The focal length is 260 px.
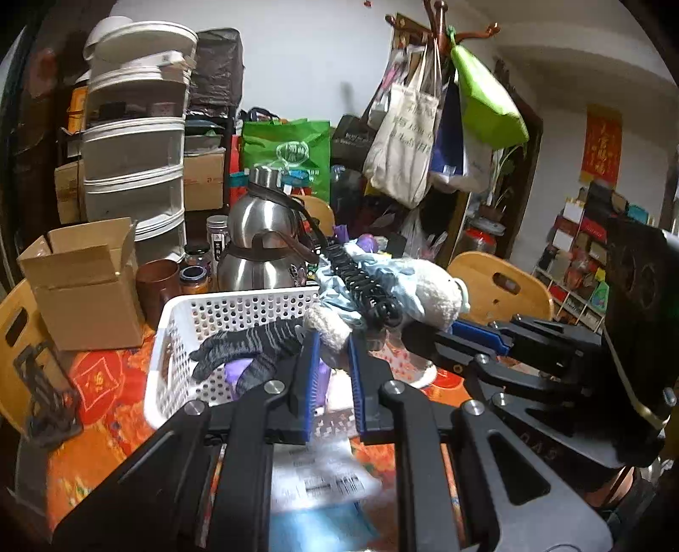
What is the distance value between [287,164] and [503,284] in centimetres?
91.1

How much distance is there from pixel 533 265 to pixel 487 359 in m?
3.258

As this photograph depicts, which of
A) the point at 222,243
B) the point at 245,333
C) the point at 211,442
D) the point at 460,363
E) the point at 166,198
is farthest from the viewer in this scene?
the point at 222,243

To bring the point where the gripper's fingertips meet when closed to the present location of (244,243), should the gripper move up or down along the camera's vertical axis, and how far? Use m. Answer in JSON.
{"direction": "up", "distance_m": 0.075}

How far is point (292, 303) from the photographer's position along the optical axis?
0.388 metres

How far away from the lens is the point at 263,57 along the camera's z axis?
96.5cm

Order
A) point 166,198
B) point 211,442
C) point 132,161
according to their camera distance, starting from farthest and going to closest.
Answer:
point 166,198
point 132,161
point 211,442

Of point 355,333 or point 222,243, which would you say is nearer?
point 355,333

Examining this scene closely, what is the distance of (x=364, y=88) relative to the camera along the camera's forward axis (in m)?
1.234

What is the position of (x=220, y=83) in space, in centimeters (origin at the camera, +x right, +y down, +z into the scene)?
(-39.8, -65.7, 69.2)

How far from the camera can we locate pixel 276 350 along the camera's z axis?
0.268m

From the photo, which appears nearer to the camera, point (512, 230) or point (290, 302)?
point (290, 302)

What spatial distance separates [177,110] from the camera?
1.282ft

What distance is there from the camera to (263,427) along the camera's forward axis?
0.202ft

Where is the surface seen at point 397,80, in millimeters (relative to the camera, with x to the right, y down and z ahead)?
(221, -642, 705)

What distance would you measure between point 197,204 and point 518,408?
38.55 inches

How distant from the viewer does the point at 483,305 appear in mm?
752

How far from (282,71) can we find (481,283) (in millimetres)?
1318

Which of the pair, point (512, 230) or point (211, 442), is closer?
point (211, 442)

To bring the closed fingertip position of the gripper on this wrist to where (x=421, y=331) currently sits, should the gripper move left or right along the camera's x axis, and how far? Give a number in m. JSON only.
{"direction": "right", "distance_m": 0.047}

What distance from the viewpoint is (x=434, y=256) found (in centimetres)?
96.5

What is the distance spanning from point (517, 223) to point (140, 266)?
3463mm

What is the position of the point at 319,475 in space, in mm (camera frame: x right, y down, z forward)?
(-13, 218, 210)

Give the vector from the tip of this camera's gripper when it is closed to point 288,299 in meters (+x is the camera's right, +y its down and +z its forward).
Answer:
(-0.065, 0.012, 0.253)

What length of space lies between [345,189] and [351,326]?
1.103m

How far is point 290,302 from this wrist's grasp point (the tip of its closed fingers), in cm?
26.4

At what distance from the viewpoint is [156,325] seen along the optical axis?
396mm
